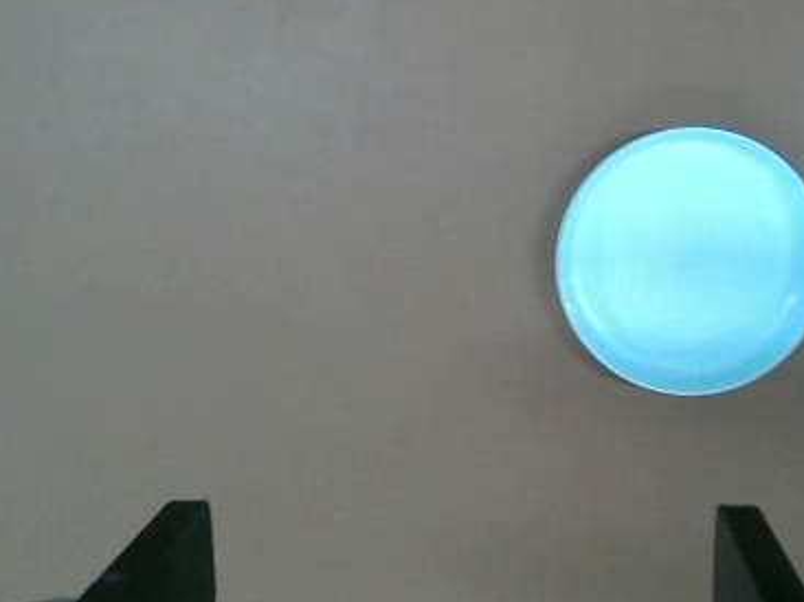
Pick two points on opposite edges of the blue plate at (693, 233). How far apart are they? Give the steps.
True size ≈ 18.6 cm
Edge pixels: (693, 128), (693, 394)
Size in the image = 394 - 128 = 266 px
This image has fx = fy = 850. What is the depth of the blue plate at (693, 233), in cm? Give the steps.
Distance from the camera = focal length · true size / size in the image = 850 · 18.6 / 266 = 59.4 cm
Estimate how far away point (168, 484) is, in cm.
62.2
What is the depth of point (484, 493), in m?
0.621
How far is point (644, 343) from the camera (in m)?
0.604
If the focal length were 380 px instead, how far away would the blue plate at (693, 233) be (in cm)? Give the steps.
Distance from the camera = focal length · true size / size in the image = 380 · 18.6 / 266 = 26.6 cm
